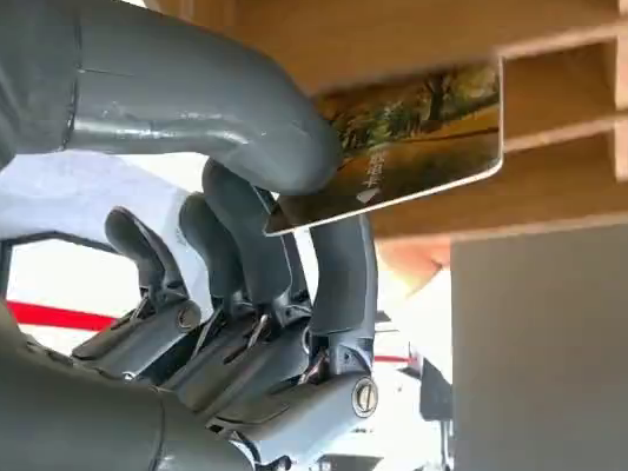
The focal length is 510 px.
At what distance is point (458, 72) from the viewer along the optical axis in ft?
0.386

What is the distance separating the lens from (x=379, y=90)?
0.127 meters

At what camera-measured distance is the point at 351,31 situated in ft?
0.437

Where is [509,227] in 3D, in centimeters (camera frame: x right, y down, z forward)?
(6.2, -0.2, 16.0)

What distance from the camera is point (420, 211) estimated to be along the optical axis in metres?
0.178

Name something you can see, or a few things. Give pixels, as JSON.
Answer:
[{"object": "landscape-printed card", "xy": [405, 145]}]

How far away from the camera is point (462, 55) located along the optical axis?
0.117 meters

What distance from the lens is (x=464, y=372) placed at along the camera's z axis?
0.890ft

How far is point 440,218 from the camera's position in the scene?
0.173 metres

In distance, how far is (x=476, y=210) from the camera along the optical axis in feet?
0.549
